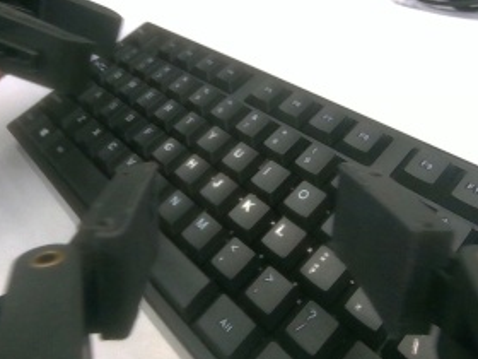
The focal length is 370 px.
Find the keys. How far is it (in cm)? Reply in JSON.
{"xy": [253, 207], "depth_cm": 15.7}
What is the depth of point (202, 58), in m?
0.23
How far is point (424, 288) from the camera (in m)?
0.07
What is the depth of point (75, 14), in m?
0.19
